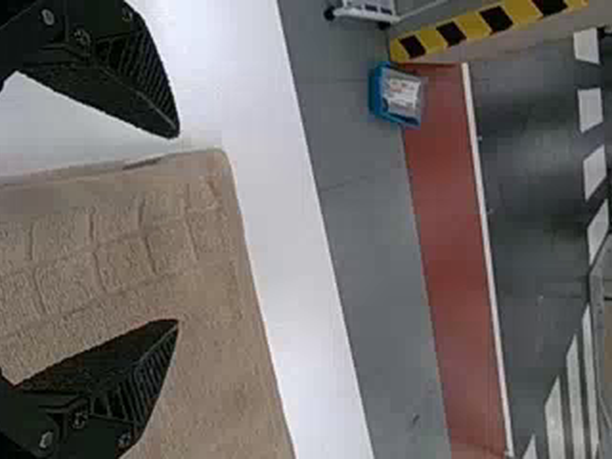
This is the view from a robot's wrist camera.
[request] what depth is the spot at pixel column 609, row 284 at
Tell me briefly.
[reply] The camera is 6.04 m from the spot at pixel column 609, row 284.
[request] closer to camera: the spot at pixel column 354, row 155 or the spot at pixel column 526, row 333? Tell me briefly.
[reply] The spot at pixel column 354, row 155, by the look of it.
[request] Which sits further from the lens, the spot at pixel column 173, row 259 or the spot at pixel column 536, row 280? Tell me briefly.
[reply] The spot at pixel column 536, row 280 is further away.
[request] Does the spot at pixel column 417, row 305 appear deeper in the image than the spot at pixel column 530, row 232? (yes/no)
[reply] no
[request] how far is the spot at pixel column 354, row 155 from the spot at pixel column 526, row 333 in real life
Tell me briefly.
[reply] Straight line: 2.55 m.
